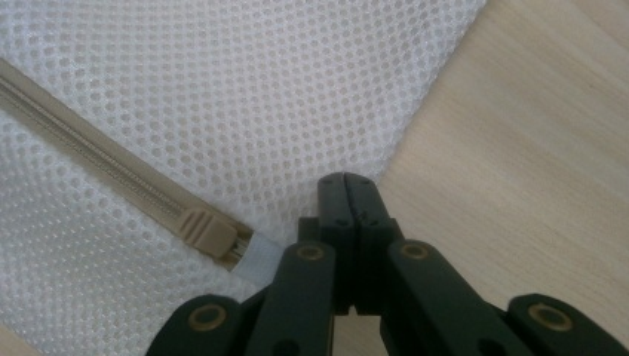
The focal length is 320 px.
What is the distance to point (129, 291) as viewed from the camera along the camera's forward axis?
0.306ft

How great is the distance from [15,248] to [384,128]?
0.431 feet

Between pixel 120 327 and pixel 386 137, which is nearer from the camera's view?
pixel 120 327

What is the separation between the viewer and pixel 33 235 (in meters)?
0.11

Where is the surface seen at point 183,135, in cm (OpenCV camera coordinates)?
(-4.6, -1.5, 11.3)

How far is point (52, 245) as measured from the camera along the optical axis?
10.9 centimetres

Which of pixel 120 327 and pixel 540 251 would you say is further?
pixel 540 251

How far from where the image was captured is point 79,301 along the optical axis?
4.16 inches

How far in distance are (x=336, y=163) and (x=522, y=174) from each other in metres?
0.07

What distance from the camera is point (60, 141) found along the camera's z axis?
0.359 feet

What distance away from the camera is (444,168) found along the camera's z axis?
0.12 m

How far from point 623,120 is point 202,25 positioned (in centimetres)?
15.7

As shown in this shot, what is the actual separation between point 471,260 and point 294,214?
0.07 metres

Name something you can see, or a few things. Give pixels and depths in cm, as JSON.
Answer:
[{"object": "beige zipper slider", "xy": [203, 230], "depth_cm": 10.3}]

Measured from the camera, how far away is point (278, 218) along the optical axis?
0.10 meters

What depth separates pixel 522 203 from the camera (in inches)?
4.54

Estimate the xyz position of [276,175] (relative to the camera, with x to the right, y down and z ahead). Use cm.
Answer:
(-1.1, -0.1, 9.8)
